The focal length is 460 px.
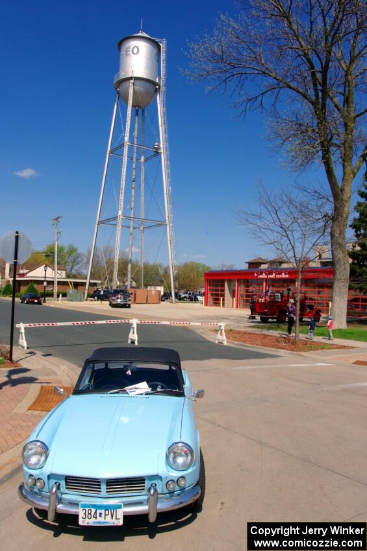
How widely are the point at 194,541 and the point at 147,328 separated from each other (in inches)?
799

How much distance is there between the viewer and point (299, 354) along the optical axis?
1609 cm

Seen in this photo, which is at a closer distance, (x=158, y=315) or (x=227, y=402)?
(x=227, y=402)

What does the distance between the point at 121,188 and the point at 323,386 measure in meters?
40.2

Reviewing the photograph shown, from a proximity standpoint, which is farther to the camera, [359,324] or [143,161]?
[143,161]

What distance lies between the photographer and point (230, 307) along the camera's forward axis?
168 ft

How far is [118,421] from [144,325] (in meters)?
22.1

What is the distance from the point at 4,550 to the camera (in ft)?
11.3

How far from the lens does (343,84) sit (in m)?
23.1

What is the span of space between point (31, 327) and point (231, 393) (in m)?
15.0

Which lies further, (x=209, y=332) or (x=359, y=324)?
(x=359, y=324)

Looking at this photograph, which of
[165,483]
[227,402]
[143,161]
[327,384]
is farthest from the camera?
[143,161]

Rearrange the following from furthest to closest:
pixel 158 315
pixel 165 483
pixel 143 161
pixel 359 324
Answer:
pixel 143 161
pixel 158 315
pixel 359 324
pixel 165 483

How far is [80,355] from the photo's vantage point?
13.6 m

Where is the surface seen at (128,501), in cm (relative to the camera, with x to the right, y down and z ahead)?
(-40, 167, 341)

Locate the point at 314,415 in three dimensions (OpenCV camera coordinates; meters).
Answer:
(2.17, 2.33, 7.66)

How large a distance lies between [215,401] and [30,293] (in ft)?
157

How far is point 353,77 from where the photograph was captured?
22.6 metres

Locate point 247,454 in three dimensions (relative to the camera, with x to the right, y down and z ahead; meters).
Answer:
(0.78, 2.20, 5.66)

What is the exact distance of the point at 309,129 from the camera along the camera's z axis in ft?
70.2

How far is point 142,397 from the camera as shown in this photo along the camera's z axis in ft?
15.6

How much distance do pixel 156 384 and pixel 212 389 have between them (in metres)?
4.61

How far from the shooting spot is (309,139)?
70.5ft
